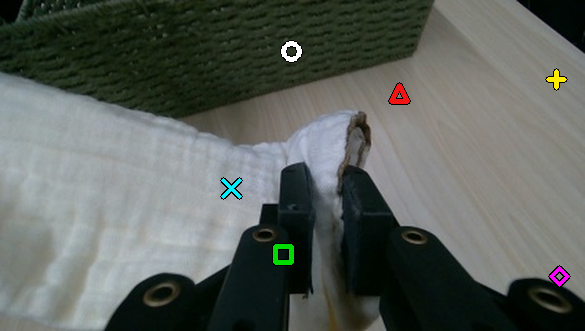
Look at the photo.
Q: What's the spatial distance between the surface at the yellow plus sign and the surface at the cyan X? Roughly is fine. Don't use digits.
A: three hundred forty-four millimetres
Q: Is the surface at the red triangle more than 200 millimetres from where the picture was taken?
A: yes
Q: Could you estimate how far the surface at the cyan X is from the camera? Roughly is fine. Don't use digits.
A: ninety-seven millimetres
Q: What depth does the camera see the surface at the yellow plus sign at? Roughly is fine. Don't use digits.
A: two hundred eighty-five millimetres
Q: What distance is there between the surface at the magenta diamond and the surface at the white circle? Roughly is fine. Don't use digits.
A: two hundred sixty-four millimetres
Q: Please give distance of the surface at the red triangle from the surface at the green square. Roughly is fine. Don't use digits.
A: two hundred seventy-one millimetres
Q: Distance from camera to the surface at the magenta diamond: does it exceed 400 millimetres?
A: no
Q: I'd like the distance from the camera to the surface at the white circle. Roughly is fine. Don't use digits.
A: two hundred seventy-one millimetres
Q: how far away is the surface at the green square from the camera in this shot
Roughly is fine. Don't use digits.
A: sixty-two millimetres
